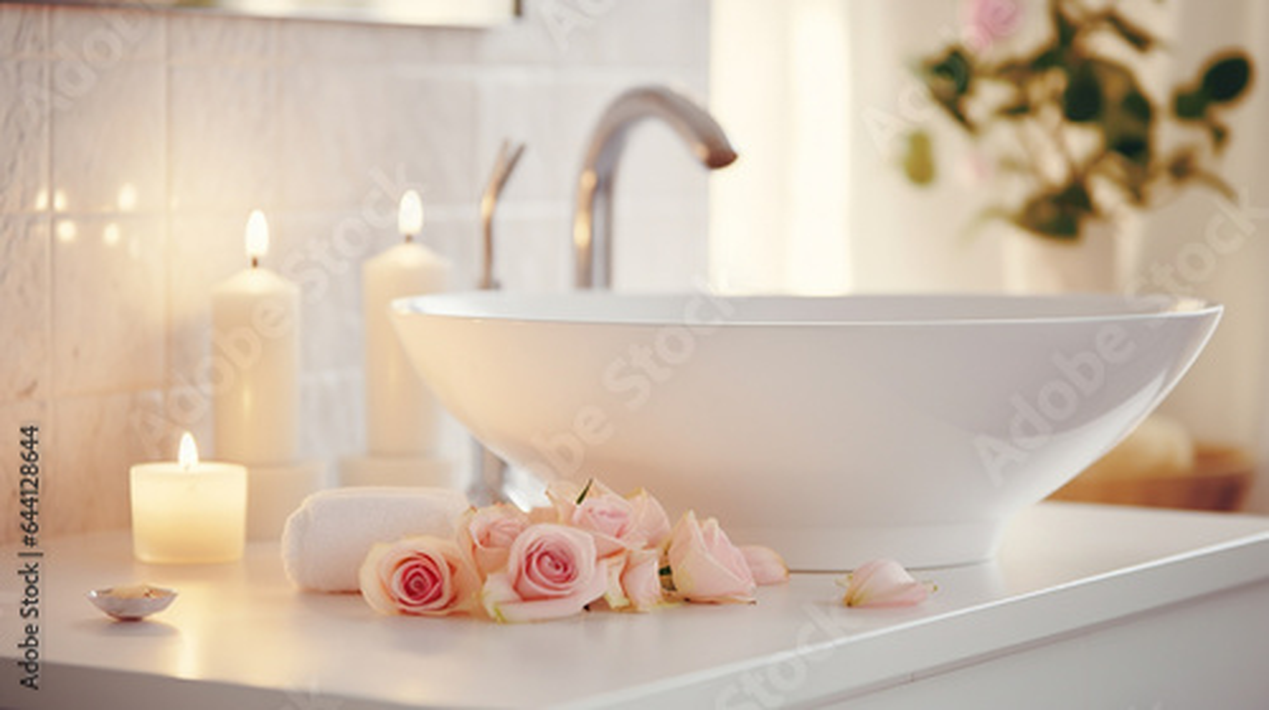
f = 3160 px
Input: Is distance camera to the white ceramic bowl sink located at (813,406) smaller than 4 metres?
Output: Yes
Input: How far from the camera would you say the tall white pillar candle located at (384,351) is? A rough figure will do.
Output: 1.9 metres
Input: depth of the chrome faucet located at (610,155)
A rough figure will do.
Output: 2.0 metres
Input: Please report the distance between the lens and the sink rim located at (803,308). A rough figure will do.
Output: 1.9 metres
